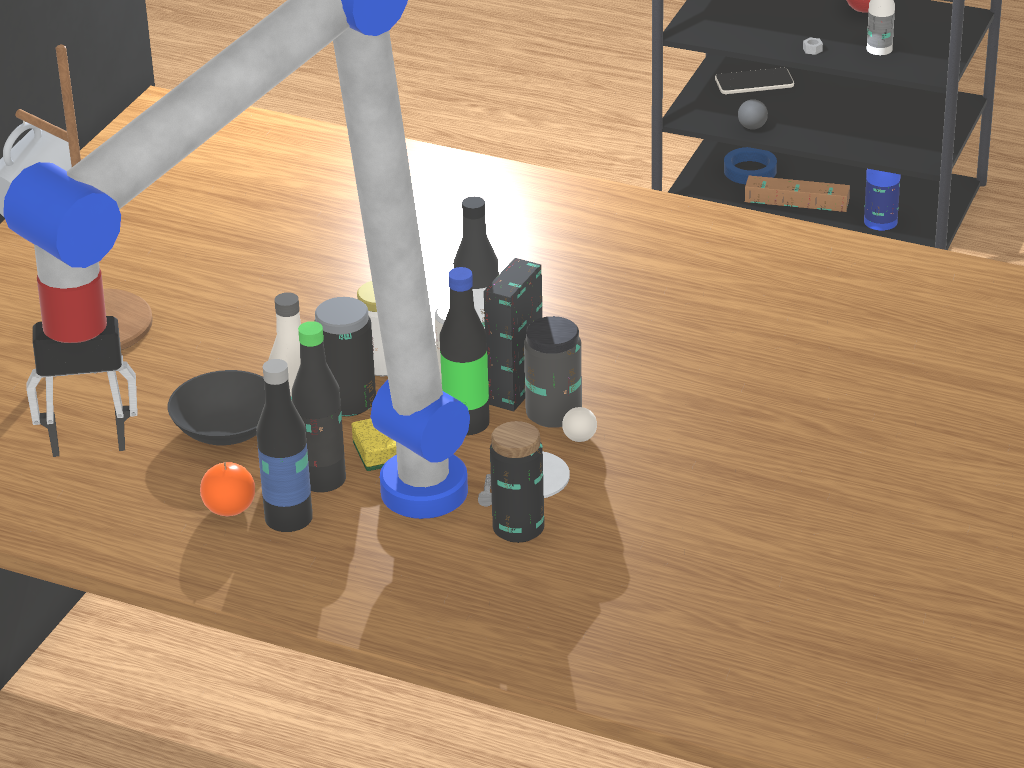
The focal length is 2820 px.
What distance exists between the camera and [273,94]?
593.1 cm

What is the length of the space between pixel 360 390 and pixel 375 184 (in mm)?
508

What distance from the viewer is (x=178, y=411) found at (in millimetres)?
3672

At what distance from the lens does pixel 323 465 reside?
11.616 feet

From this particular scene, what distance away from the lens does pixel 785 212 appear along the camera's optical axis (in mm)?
5477

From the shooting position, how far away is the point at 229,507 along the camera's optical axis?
3.497 metres

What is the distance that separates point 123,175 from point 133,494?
0.738 meters

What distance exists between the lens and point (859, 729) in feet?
10.438

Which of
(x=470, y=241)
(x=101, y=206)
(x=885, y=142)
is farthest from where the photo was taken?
(x=885, y=142)

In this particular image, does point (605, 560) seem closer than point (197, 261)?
Yes

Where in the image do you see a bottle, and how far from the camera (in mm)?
[465,351], 3580 mm

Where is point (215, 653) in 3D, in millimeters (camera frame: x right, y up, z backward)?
(-470, -427, -4471)

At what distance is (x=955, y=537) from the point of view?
3.458 metres

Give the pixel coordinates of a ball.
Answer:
(579, 424)

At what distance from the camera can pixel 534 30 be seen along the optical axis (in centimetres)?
613.2

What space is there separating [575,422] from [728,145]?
217.5cm

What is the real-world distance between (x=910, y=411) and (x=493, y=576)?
630 millimetres

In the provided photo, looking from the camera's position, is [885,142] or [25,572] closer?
[25,572]

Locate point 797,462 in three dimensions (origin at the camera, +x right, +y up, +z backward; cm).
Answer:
(36.4, -10.0, -359.1)
